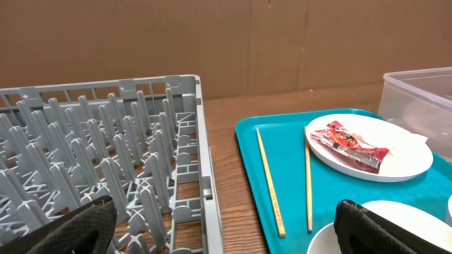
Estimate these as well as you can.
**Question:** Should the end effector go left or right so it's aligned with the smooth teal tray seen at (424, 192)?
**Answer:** Looks like right.

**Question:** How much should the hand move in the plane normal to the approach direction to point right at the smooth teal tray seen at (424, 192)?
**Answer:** Move 27.0cm right and 14.4cm down.

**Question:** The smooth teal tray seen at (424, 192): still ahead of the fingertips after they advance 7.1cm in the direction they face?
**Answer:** Yes.

